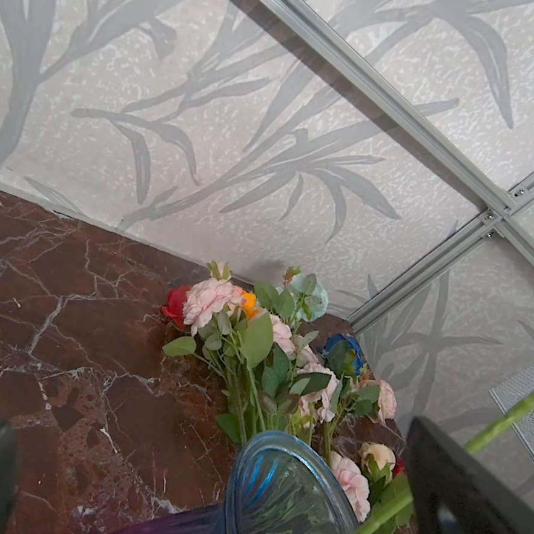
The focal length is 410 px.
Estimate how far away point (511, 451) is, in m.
0.67
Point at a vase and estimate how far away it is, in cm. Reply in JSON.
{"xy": [282, 520], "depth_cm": 24.4}
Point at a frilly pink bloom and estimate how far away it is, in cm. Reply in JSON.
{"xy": [282, 336], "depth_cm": 55.7}
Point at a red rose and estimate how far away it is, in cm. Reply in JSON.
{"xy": [177, 295], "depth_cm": 56.6}
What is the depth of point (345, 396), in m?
0.64
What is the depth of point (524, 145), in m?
0.72
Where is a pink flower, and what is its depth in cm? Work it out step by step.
Location: (214, 295)
Opposite edges: (184, 314), (235, 286)
Span in pixels = sqrt((235 - 184)^2 + (314 - 286)^2) = 58 px
Physical span: about 7.4 cm
Distance from the camera = focal length * physical span / span in pixels = 410 * 7.4 / 58 = 52.3 cm
